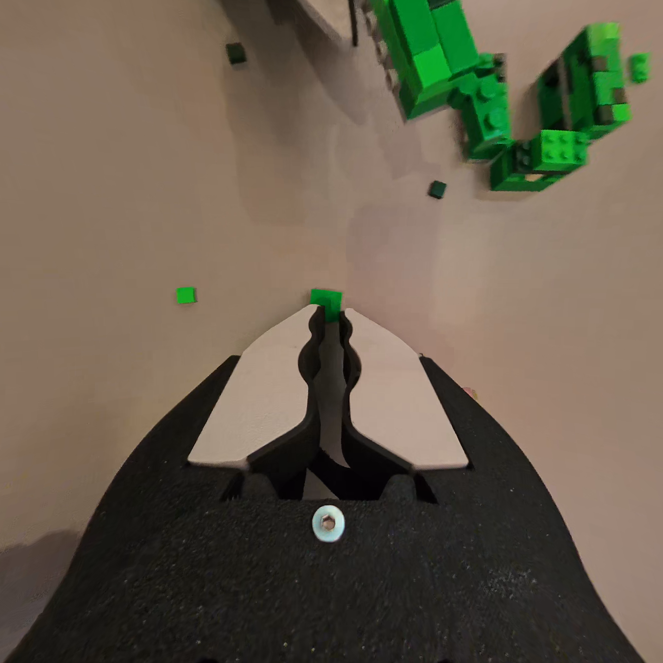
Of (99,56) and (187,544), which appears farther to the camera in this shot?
(99,56)

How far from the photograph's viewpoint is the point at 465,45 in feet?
0.23

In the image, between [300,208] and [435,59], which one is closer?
[435,59]

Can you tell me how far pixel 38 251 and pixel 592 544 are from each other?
1.127 feet

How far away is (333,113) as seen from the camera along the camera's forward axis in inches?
6.04

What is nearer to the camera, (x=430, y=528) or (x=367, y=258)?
(x=430, y=528)

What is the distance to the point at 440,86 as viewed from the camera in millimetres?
74

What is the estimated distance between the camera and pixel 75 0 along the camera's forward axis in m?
0.14

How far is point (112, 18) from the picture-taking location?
5.62 inches

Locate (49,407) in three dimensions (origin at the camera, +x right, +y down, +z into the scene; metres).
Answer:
(-0.138, 0.037, 0.137)

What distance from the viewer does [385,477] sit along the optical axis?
6.8cm

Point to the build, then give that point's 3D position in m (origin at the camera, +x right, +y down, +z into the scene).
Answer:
(441, 71), at (0.028, -0.066, 0.071)

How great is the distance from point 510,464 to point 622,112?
0.597 feet

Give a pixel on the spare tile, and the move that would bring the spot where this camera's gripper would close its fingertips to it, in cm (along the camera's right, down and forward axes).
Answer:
(186, 296), offset (-7.4, -0.8, -0.2)

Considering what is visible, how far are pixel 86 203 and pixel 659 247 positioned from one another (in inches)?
12.90

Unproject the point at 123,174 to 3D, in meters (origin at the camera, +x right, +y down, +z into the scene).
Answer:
(-0.106, -0.081, 0.142)

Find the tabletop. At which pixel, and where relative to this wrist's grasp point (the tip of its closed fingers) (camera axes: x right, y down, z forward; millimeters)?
(107, 179), offset (-114, -68, -2)

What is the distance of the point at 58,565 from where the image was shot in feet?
0.44

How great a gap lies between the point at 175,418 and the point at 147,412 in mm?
89

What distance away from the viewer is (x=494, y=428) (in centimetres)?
7.1
